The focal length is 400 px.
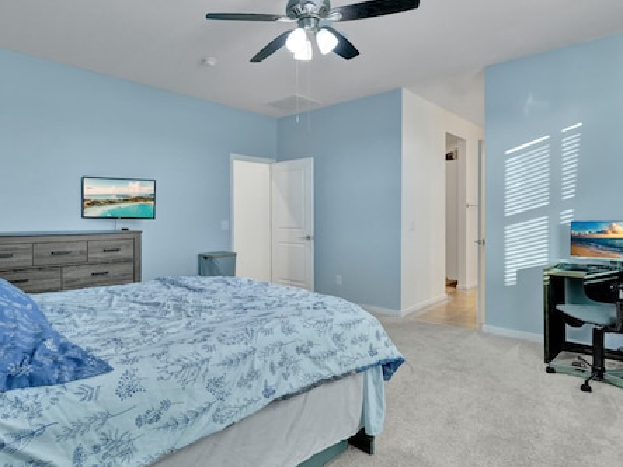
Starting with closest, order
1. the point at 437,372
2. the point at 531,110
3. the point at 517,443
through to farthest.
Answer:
the point at 517,443
the point at 437,372
the point at 531,110

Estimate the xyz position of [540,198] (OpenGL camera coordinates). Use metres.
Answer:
(2.14, 0.34, -4.15)

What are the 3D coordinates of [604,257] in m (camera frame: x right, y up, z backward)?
(2.44, -0.20, -3.79)

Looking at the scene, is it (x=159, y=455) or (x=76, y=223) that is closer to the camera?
(x=159, y=455)

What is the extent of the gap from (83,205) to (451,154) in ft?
19.8

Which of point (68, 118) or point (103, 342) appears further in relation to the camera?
point (68, 118)

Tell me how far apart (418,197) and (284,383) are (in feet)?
13.6

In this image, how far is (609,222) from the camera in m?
3.79

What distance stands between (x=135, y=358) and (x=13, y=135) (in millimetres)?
3287

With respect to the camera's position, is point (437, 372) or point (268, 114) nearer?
point (437, 372)

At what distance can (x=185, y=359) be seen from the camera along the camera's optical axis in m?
1.39

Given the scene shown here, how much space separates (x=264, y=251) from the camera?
720 cm

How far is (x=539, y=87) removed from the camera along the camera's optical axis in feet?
13.5

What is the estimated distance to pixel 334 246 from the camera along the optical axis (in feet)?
18.5

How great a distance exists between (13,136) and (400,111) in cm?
419

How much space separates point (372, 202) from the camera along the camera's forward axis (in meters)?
5.25

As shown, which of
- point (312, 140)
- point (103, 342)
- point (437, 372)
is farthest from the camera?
point (312, 140)

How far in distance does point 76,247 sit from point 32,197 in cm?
71

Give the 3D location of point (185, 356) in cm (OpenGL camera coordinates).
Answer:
(-46, -44, -140)

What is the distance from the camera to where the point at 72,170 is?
3818 millimetres

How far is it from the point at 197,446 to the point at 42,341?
0.66 m

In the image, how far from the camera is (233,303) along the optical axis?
7.19 feet

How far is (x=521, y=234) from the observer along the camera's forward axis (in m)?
4.26
